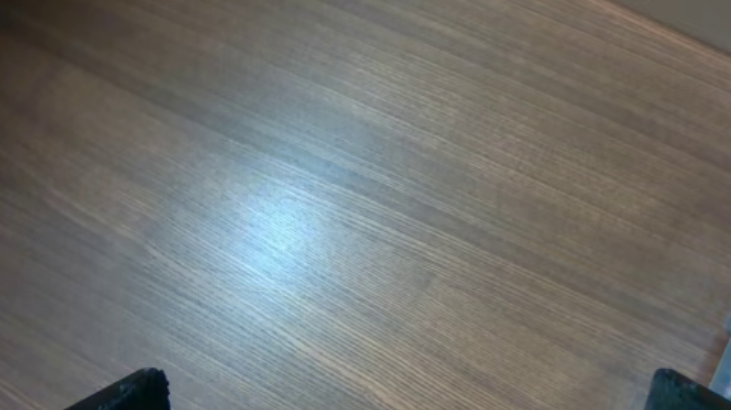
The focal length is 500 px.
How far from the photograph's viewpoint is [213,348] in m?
0.366

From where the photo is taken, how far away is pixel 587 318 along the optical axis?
344mm

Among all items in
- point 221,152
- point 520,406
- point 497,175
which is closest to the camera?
point 520,406

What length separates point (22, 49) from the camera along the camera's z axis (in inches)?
18.14

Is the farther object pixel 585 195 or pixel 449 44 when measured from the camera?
pixel 449 44

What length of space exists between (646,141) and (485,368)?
8.69 inches

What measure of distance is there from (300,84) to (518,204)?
0.206 meters

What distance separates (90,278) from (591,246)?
15.00 inches

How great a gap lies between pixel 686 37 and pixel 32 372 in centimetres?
57.9

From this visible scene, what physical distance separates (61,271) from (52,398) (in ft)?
0.304

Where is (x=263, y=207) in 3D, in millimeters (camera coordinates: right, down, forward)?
(-78, 2, 394)

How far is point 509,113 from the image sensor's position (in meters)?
0.396

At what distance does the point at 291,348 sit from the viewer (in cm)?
36.0

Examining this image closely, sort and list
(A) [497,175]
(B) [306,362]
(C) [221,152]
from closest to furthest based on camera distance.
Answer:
(B) [306,362] < (A) [497,175] < (C) [221,152]

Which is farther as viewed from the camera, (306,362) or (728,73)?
(728,73)

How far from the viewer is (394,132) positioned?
401 millimetres

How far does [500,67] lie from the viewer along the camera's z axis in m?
0.409

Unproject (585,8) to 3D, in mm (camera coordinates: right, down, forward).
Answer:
(192, -172, 417)

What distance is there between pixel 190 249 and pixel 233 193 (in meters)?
0.053

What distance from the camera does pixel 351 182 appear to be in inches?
15.45

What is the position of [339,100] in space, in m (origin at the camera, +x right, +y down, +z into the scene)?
(-0.020, -0.086, 0.414)

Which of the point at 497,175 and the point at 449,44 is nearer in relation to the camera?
the point at 497,175

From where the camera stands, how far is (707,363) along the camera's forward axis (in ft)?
1.066
